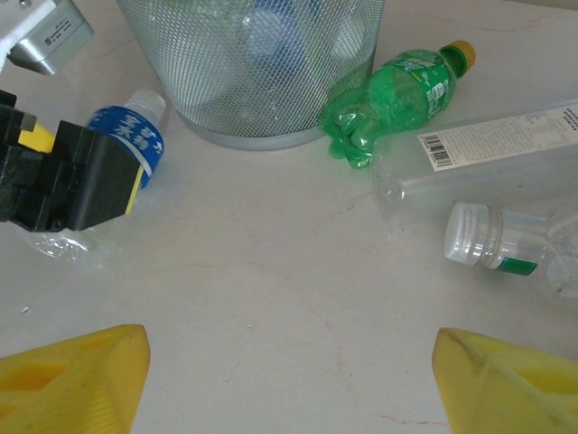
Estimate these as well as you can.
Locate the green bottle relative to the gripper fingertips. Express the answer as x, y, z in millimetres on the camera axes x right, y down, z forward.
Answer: 95, -133, 182
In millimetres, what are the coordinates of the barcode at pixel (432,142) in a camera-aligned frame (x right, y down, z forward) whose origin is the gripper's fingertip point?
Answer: 98, -85, 148
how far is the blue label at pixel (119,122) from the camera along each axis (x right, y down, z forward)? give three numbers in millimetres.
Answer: -125, -70, 262
